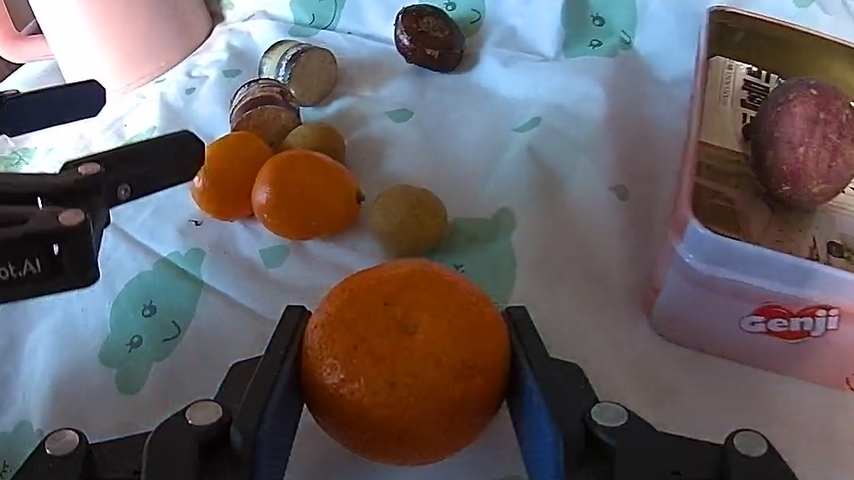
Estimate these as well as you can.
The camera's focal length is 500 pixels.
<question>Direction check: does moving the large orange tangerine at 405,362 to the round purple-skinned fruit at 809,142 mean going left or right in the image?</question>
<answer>Right</answer>
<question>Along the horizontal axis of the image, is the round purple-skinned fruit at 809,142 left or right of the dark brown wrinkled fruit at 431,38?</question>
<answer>Right</answer>
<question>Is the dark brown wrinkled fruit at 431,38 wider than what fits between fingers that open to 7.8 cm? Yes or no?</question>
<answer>No</answer>
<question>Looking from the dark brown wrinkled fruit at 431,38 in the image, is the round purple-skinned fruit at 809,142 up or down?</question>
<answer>Down</answer>
